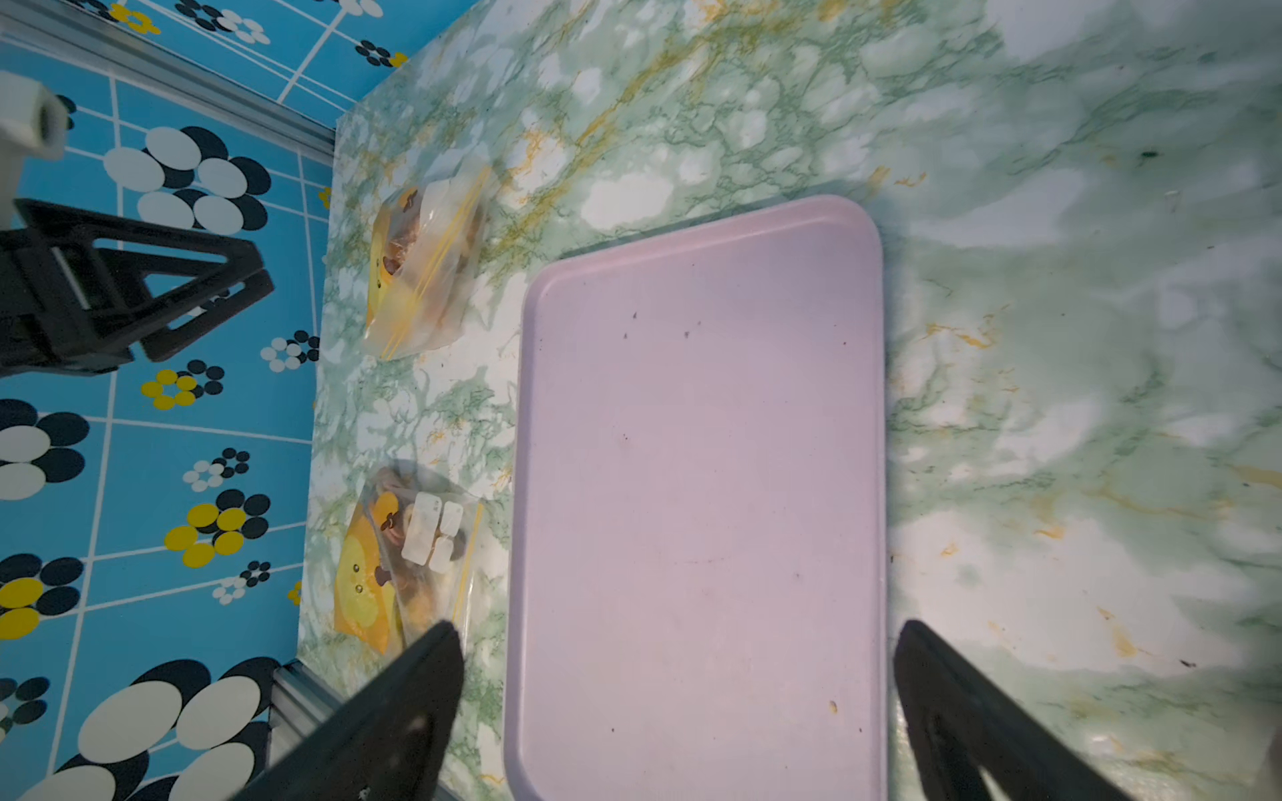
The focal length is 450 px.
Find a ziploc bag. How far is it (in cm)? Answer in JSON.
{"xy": [424, 243], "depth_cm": 41.7}
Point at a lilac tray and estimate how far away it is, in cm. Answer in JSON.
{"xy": [696, 624], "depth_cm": 26.3}
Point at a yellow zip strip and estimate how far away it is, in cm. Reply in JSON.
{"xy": [474, 193], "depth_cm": 40.2}
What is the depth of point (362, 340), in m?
0.537
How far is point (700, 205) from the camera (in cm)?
28.7
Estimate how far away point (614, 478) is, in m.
0.304
